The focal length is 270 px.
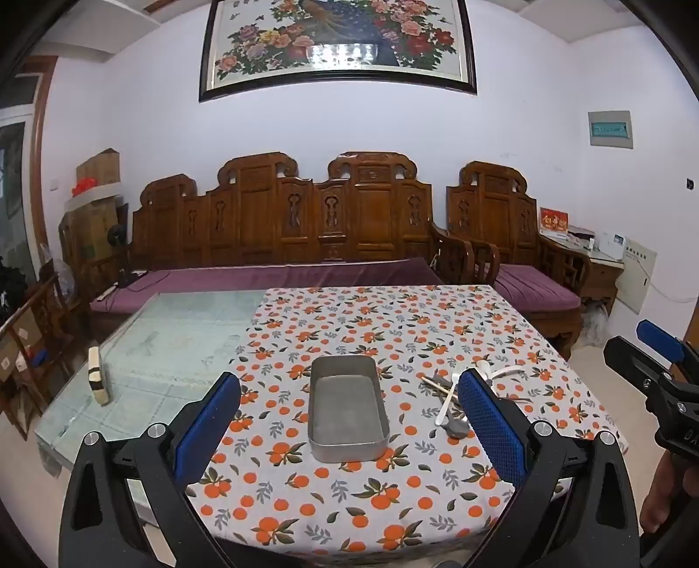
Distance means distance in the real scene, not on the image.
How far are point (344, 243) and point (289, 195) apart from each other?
1.437 ft

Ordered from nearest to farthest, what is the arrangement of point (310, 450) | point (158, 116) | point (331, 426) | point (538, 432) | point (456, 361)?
1. point (538, 432)
2. point (310, 450)
3. point (331, 426)
4. point (456, 361)
5. point (158, 116)

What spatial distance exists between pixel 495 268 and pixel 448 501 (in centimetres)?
95.8

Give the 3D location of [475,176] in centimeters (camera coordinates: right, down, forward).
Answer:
(80.4, -76.6, 144.9)

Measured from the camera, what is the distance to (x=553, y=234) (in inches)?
57.54

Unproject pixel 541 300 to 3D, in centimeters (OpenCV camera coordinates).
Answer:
(91.0, 1.6, 103.1)

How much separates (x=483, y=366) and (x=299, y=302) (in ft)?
1.88

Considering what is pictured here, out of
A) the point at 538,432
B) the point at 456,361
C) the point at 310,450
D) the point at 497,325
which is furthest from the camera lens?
the point at 497,325

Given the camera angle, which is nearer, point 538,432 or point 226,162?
point 538,432

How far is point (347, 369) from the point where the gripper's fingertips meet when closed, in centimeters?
41.9

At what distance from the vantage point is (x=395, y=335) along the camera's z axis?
0.68 metres

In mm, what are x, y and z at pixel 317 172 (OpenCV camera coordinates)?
(-185, -746, 1476)

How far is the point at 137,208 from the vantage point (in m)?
1.50

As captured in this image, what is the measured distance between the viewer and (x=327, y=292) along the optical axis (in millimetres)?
913

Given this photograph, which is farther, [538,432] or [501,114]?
[501,114]

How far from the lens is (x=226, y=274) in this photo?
1.40 m

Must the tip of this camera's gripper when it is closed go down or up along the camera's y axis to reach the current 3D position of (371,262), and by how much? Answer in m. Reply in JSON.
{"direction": "up", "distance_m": 0.232}

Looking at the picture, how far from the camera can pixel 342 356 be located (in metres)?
0.52

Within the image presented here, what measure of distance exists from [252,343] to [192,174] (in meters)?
1.47

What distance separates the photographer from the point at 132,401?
0.42 m

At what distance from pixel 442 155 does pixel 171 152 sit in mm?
1816

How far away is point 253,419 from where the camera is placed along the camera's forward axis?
0.43 m

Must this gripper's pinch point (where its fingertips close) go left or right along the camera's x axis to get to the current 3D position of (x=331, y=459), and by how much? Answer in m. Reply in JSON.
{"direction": "left", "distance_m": 0.025}

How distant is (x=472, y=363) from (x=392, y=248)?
107.3 cm

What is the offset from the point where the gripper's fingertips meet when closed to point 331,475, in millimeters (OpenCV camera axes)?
(-26, 230, 206)

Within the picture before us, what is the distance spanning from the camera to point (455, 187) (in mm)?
1463
